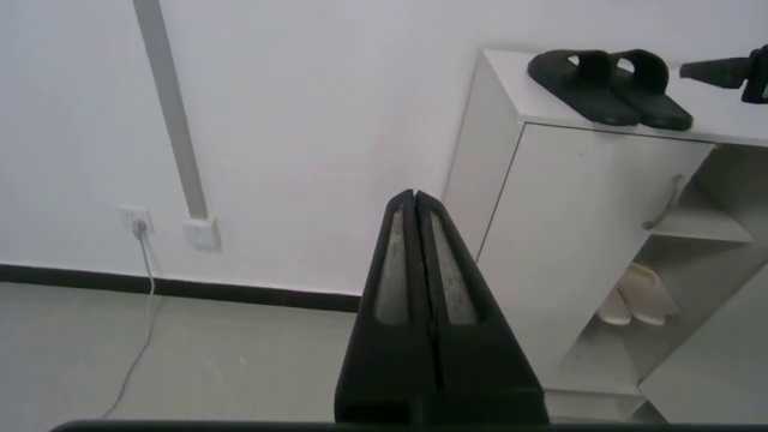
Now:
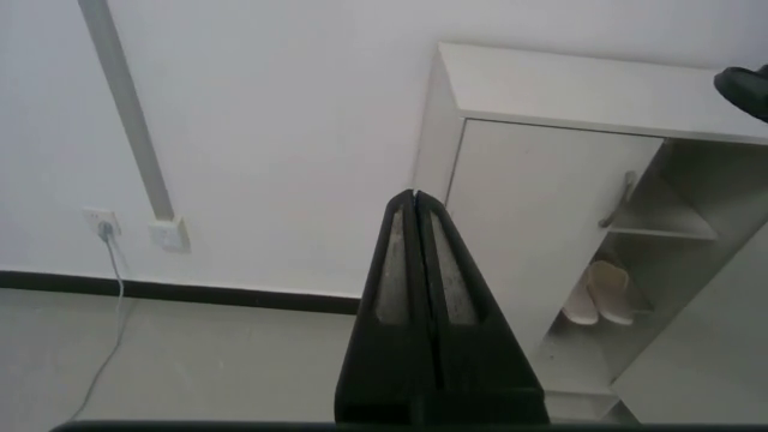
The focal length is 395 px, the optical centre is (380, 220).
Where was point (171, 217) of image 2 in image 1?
[205, 216]
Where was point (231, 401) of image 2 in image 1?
[262, 398]
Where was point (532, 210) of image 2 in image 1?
[580, 212]
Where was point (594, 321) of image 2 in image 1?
[627, 321]
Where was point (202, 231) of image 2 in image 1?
[235, 230]
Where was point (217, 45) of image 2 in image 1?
[264, 48]
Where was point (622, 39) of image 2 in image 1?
[660, 45]
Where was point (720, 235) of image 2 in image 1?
[756, 239]
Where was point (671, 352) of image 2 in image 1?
[703, 353]
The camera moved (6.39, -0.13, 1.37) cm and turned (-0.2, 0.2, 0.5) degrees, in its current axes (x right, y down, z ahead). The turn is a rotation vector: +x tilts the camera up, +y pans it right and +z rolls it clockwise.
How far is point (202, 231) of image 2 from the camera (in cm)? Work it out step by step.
Match in image 1: (235, 230)
Lens distortion: small
Corrected for the turn = (235, 230) rotated by (0.2, -0.2, -0.5) degrees = (234, 230)
Disparity in x = 234 − 202 = 32 px
Pixels from centre = 234 − 380 = -146 px
Depth = (focal length × move right − pixels from centre × move ahead) / disparity = (395 × 6.39 − (-146) × 1.37) / 32 = (2524.05 − (-200.02)) / 32 = 2724.07 / 32 = 85.1 cm
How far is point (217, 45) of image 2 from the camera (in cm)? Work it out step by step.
Match in image 1: (264, 48)
Lens distortion: small
Corrected for the turn = (264, 48) rotated by (0.2, -0.2, -0.5) degrees = (261, 47)
Disparity in x = 261 − 217 = 44 px
Pixels from centre = 261 − 380 = -119 px
Depth = (focal length × move right − pixels from centre × move ahead) / disparity = (395 × 6.39 − (-119) × 1.37) / 44 = (2524.05 − (-163.03)) / 44 = 2687.08 / 44 = 61.1 cm
